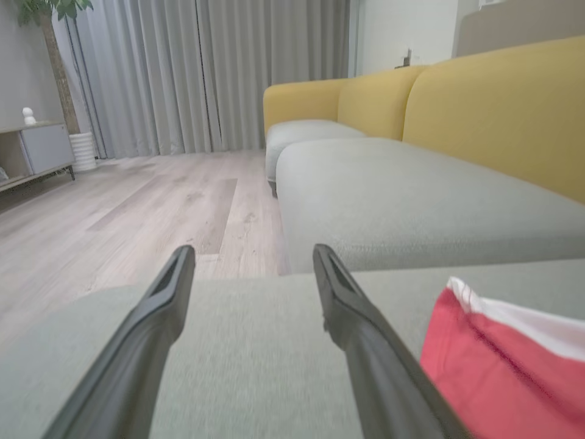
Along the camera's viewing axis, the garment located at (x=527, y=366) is 21 centimetres out.
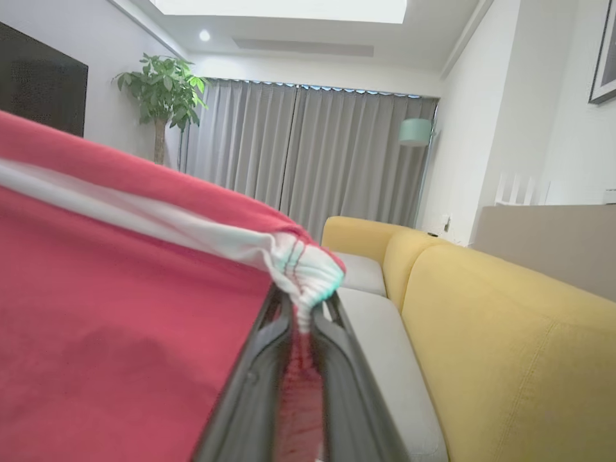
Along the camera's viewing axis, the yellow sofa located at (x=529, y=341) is 53 centimetres out.
